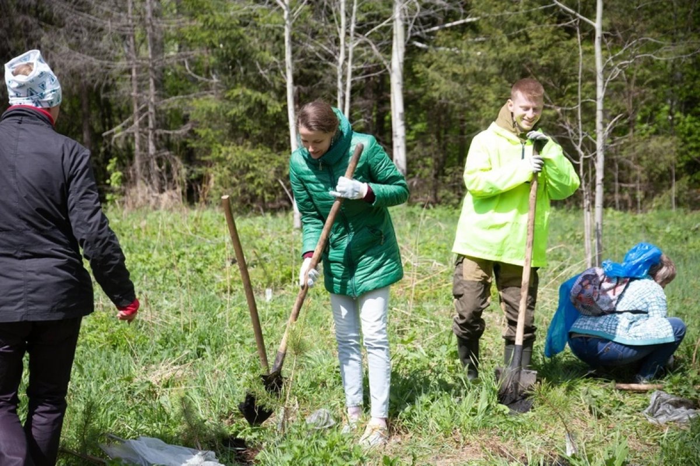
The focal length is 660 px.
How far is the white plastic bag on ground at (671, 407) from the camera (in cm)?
371.3
